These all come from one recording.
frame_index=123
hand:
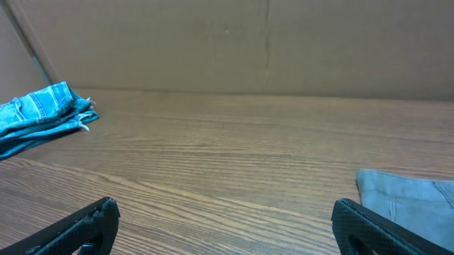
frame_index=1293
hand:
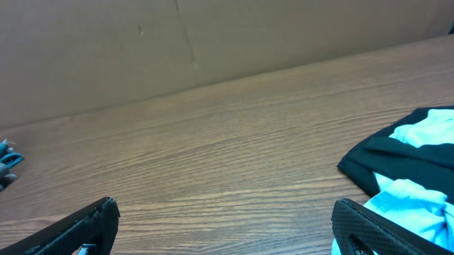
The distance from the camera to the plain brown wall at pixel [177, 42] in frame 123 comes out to 24.6 inches.
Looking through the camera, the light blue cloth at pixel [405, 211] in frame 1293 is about 8.2 inches away.
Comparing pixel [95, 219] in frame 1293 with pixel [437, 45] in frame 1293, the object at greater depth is pixel [437, 45] in frame 1293.
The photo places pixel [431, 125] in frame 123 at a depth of 17.0 inches.
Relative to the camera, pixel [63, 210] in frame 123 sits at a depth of 13.4 inches.
